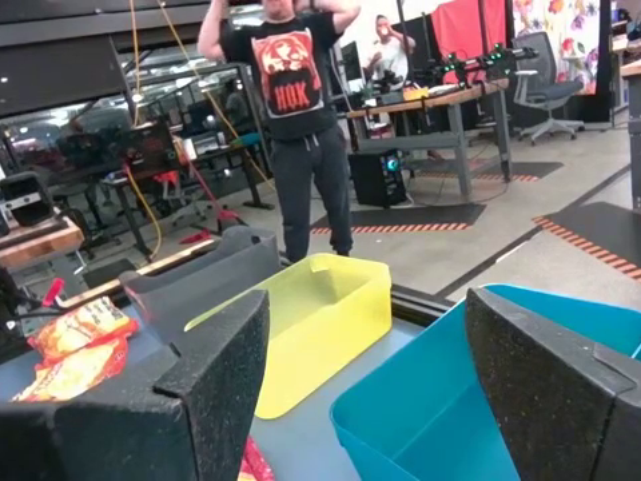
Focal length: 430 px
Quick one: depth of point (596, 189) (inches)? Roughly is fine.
Approximately 111in.
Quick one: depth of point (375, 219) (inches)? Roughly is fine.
Approximately 138in.
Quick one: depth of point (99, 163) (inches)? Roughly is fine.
Approximately 173in.
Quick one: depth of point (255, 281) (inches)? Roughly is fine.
Approximately 23in.
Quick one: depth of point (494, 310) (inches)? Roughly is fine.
Approximately 4in.
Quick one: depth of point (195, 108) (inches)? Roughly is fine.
Approximately 191in.
